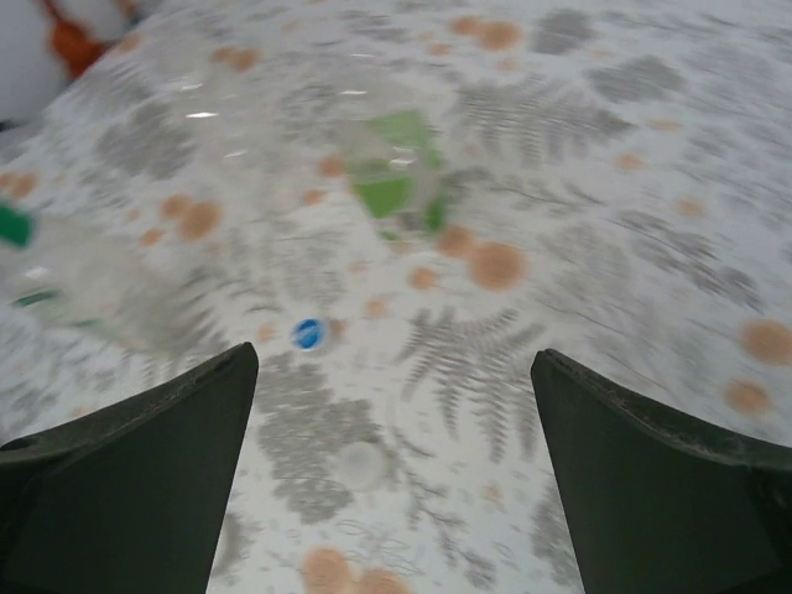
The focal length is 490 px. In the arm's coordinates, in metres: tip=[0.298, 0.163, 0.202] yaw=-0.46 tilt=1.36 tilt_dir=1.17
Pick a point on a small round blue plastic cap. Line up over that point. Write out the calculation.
Small round blue plastic cap: at (308, 332)
Where the gripper would land: (473, 457)
Offset right in the picture ≈ -0.116 m
Offset up in the picture ≈ 0.093 m
Picture right, in the arm's axes = (cos(yaw), sin(yaw)) = (cos(-0.46), sin(-0.46)) = (0.896, -0.444)
Picture up, in the arm's axes = (-sin(yaw), cos(yaw)) = (0.444, 0.896)
Move = offset right * picture right + offset up * picture up = -0.116 * (0.896, -0.444) + 0.093 * (0.444, 0.896) = (-0.063, 0.135) m
Target = tip + move = (0.298, 0.163) + (-0.063, 0.135) = (0.235, 0.298) m
Distance to move = sqrt((-0.063)^2 + 0.135^2) = 0.149 m
Lined up to begin with (within 0.02 m)? 0.149 >= 0.02, so no
